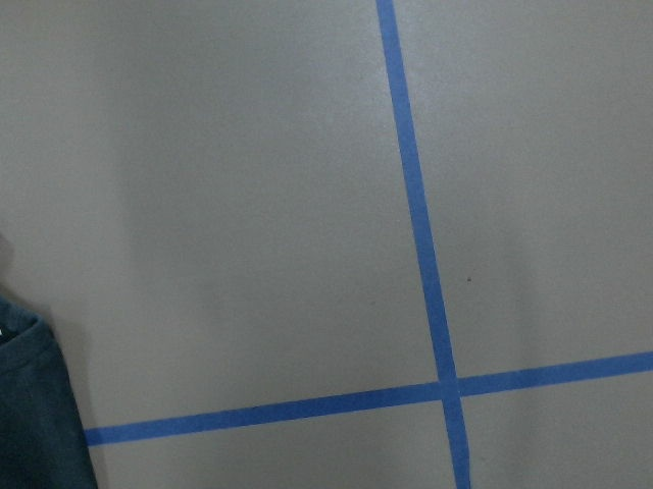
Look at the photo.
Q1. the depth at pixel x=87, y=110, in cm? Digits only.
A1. 29.1

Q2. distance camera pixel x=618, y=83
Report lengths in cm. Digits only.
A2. 26.8

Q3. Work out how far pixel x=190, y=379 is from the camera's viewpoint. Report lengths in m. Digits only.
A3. 0.268

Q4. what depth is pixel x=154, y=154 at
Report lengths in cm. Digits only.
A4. 28.4

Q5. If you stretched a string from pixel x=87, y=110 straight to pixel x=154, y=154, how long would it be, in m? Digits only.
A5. 0.053

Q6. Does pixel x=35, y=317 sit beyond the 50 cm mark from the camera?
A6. no

